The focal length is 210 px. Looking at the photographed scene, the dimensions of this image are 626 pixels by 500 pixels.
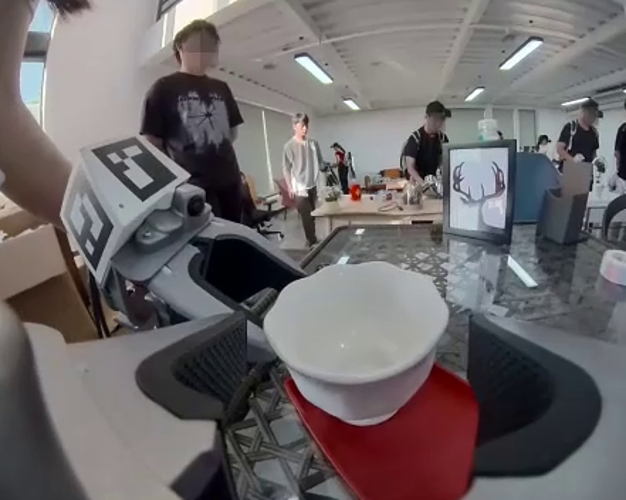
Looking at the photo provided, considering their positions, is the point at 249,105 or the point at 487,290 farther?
the point at 249,105

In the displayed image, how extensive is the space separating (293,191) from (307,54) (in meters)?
1.931

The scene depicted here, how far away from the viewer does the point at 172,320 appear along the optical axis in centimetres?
14.3

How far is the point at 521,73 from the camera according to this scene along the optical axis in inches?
77.10

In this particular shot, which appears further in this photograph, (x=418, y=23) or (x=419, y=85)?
(x=419, y=85)

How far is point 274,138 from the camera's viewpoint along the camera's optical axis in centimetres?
448.6

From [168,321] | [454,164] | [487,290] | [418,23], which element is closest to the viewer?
[168,321]

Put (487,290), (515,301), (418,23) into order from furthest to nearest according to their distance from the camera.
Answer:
(418,23), (487,290), (515,301)

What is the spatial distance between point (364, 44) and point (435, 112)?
1.992 metres

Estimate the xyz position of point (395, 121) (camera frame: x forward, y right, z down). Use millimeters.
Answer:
(4153, 1840, -2973)

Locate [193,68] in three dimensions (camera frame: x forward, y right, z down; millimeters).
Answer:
(810, -649, -859)

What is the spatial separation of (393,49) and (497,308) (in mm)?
3815

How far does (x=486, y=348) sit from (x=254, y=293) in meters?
0.196

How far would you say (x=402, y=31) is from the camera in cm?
179.6

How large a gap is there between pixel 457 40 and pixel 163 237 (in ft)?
12.163

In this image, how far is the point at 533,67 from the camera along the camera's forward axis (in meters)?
1.661

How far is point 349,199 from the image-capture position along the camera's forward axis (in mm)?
1888

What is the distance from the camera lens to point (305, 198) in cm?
226.0

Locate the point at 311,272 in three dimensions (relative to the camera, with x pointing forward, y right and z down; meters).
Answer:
(0.391, -0.003, 0.040)

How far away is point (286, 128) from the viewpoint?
4623 mm

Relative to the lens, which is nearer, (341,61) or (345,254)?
(345,254)

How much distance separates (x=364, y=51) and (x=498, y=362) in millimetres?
3939

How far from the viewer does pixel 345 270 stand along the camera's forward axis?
0.530 feet
